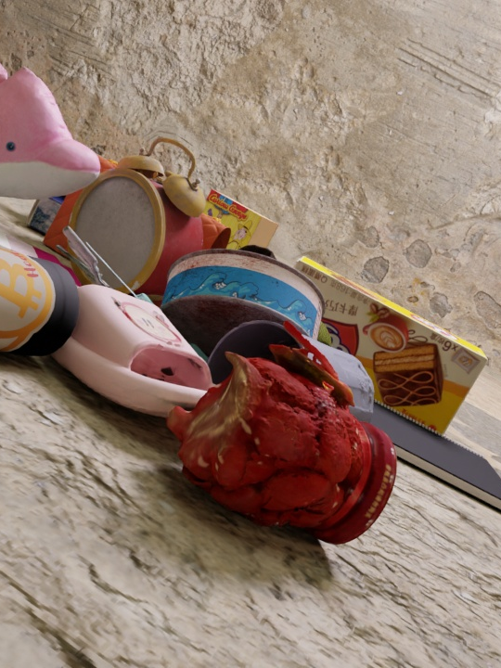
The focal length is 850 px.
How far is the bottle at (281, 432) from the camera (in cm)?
45.4
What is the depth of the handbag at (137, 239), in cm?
87.8
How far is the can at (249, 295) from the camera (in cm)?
67.7
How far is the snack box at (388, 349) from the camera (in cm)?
94.8
